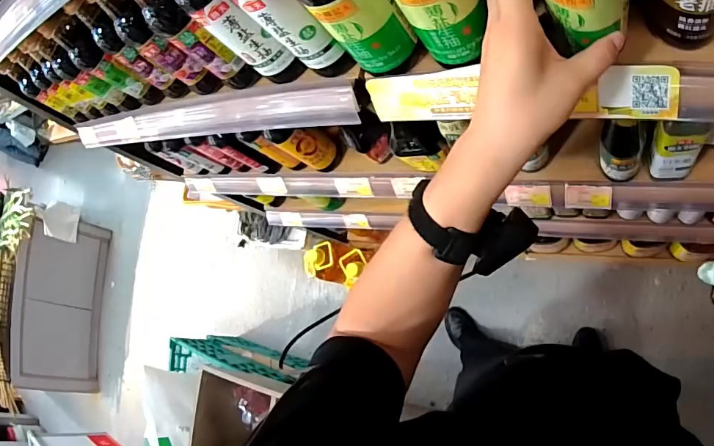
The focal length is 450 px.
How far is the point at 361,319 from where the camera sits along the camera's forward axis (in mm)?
418

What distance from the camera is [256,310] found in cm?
206.1

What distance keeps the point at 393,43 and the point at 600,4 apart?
194 mm

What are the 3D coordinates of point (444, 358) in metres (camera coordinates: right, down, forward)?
(0.301, 0.497, 1.577)

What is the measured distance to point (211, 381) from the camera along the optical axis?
1259 millimetres

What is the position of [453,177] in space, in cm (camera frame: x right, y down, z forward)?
(7.4, -3.5, 34.2)

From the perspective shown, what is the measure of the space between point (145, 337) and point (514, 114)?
8.775 feet

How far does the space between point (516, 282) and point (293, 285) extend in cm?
98.8

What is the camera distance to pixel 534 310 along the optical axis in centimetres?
149.2

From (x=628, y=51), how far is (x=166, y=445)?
149.4 centimetres

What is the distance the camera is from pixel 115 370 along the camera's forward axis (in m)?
2.574

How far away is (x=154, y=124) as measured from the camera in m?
0.658

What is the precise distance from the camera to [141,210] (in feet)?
9.225

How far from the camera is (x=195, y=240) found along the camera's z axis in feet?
7.763

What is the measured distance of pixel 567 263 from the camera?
1447 mm

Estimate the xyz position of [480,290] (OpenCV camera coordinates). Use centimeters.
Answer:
(43.6, 24.6, 157.4)
